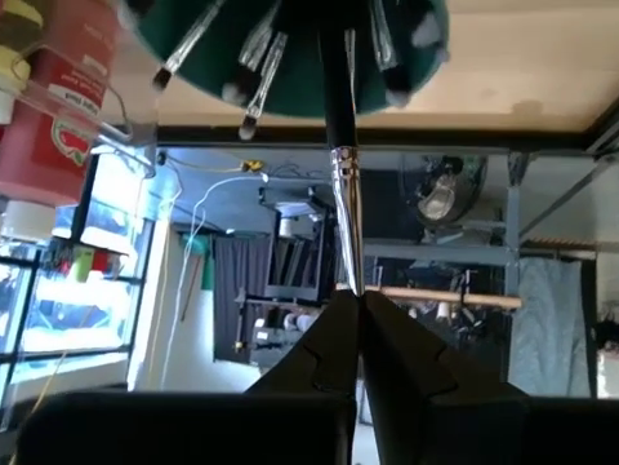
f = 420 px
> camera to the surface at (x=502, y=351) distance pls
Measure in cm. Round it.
Looks like 317 cm.
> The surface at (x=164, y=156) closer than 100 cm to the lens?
no
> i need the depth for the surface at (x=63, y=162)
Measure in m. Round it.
Looks like 0.26 m.
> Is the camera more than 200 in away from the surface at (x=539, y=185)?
no
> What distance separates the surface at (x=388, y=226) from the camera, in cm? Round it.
About 278 cm from the camera.
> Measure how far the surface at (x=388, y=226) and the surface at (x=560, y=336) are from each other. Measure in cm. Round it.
Best guess: 182 cm.
